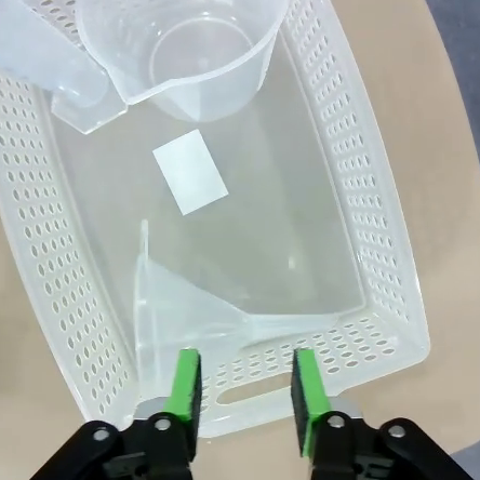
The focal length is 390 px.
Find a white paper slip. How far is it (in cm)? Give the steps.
Location: (190, 172)
Edge pixels: (175, 140), (205, 204)
Size in pixels = sqrt((205 - 175)^2 + (204 - 140)^2) = 71 px
Real size: about 5.0 cm
Distance = focal length * real size / size in pixels = 390 * 5.0 / 71 = 27.5 cm
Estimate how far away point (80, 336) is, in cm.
23.6
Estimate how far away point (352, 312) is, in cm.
28.4
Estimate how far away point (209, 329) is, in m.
0.287
